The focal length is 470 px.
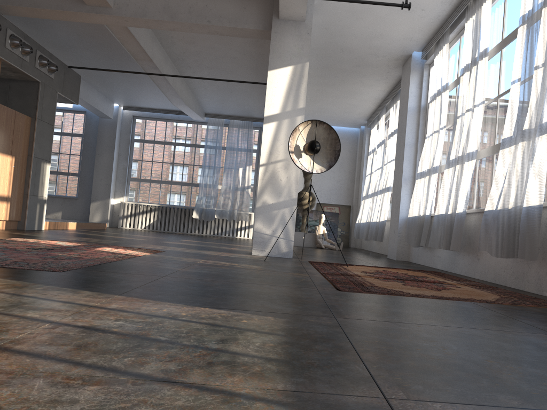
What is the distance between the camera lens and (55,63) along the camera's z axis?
9.11 metres

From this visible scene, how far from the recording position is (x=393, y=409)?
1.14m

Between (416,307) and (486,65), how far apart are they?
440 cm

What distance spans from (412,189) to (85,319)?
7873 mm

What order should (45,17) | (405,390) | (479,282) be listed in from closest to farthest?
(405,390) → (479,282) → (45,17)

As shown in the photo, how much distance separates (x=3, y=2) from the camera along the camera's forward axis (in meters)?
6.98

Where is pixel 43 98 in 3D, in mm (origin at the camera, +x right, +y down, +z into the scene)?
(-4640, -2164, 8754)

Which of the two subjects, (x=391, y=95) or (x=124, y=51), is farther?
(x=391, y=95)

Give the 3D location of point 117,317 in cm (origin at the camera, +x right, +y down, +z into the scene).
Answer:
(-70, 41, 189)

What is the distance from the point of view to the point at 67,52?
35.0 ft

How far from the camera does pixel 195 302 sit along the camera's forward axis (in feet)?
7.90

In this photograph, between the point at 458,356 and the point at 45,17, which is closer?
the point at 458,356

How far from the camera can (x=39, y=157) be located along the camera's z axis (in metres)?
8.82

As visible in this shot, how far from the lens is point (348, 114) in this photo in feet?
46.1

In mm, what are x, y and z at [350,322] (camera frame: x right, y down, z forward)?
(269, 503, 2225)

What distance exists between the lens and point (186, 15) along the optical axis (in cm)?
706

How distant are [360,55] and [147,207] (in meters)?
9.05

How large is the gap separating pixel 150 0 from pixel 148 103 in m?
8.08

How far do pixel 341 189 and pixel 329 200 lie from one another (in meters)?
0.55

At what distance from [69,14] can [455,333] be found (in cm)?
735

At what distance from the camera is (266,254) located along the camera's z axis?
6.82m

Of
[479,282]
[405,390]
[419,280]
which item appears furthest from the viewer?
[479,282]

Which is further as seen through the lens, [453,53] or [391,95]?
[391,95]
